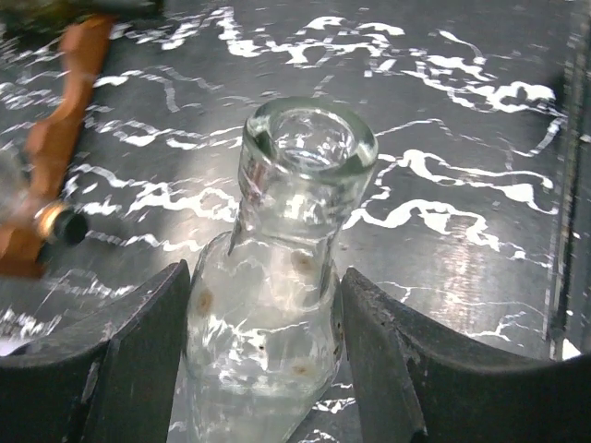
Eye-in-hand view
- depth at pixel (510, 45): 32.5 cm.
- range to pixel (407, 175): 31.4 cm.
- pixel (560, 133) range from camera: 30.5 cm.
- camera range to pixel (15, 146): 37.3 cm.
